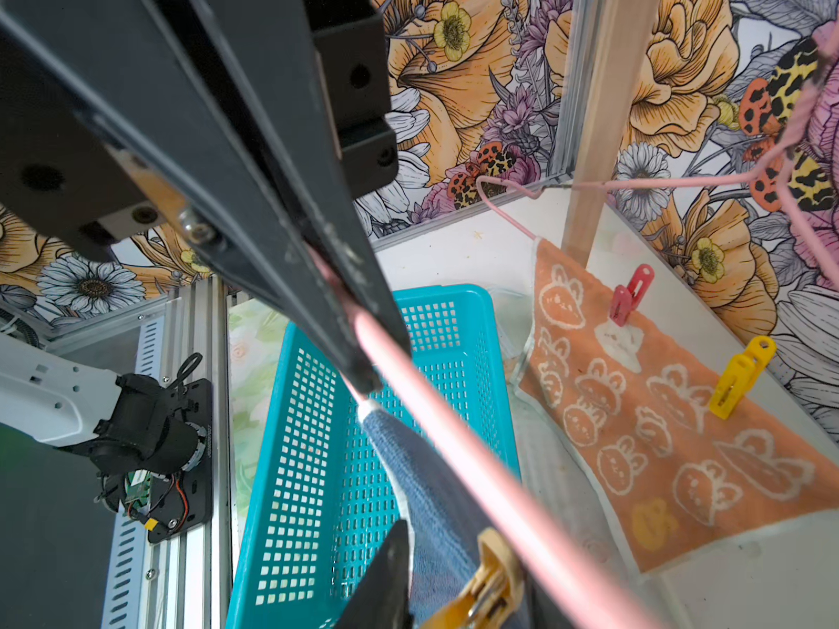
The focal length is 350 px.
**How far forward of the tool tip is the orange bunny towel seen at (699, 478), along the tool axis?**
15.0 centimeters

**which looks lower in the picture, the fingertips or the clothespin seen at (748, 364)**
the fingertips

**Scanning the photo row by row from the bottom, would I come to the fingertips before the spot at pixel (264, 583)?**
no

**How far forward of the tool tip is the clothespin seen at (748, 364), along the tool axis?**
10.7 centimeters

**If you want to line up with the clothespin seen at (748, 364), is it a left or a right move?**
right

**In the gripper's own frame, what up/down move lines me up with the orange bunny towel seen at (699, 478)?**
down 14.6 centimeters

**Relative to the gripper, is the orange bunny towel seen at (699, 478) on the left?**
no

